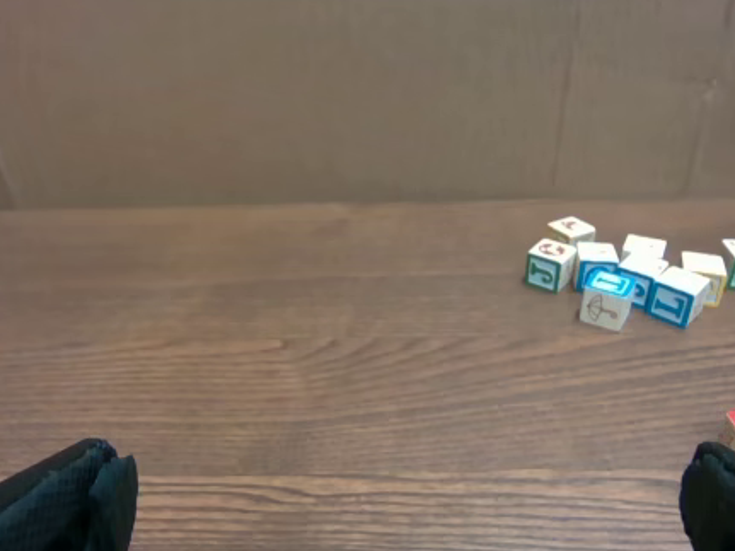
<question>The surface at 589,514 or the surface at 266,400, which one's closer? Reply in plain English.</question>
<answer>Going with the surface at 589,514.</answer>
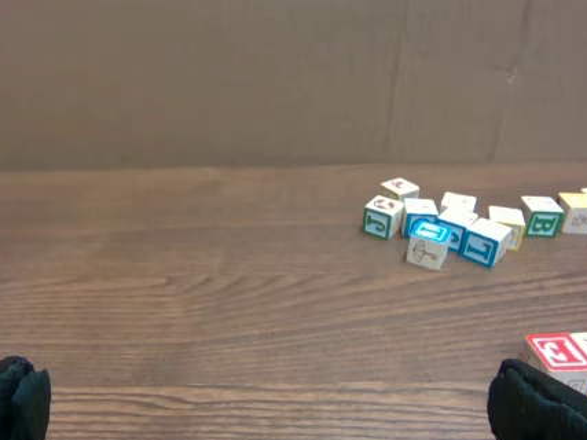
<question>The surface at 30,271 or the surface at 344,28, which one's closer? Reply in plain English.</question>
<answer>Going with the surface at 30,271.</answer>
